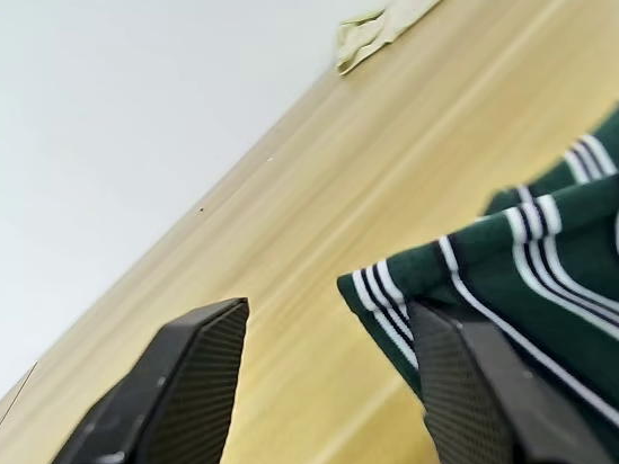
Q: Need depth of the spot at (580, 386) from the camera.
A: I'd say 8.2 cm.
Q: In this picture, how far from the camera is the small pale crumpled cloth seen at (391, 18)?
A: About 52.3 cm from the camera.
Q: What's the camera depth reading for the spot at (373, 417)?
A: 11.9 cm or so.
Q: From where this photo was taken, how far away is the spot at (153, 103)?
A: The depth is 55.1 cm.
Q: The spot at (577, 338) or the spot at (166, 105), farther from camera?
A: The spot at (166, 105) is the more distant one.
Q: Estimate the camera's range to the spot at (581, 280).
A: Close to 9.2 cm.
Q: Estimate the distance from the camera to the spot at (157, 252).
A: About 57.9 cm from the camera.
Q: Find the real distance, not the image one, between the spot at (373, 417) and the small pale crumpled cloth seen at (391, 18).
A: 55.8 cm
